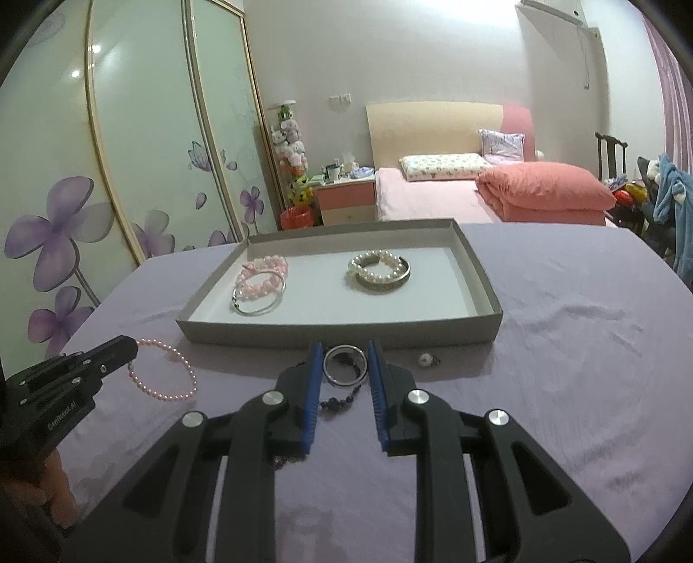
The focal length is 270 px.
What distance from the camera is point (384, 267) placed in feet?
1.094

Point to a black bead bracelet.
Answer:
(341, 404)

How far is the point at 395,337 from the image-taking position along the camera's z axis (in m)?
0.213

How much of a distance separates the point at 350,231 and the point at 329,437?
290 mm

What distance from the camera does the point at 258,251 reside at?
1.363 ft

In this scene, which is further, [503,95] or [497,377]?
[503,95]

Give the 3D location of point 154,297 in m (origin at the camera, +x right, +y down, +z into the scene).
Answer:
(-0.333, 0.027, 0.378)

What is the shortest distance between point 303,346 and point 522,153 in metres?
2.399

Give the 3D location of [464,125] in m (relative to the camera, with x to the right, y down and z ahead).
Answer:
(0.980, -1.283, 1.749)

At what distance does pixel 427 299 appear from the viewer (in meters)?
0.272

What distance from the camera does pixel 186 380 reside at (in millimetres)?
224

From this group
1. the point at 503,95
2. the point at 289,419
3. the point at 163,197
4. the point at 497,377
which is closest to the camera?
the point at 289,419

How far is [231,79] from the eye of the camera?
1.392 metres

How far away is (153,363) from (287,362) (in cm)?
17.6

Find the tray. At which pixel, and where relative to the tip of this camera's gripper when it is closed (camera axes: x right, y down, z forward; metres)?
[342, 331], offset (-0.003, 0.004, 0.087)

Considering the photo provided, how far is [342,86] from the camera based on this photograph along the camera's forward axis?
5.756 feet

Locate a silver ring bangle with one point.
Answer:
[345, 366]

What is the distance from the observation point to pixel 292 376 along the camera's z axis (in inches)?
3.67

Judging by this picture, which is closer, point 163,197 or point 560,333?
point 560,333

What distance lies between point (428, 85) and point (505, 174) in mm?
1266
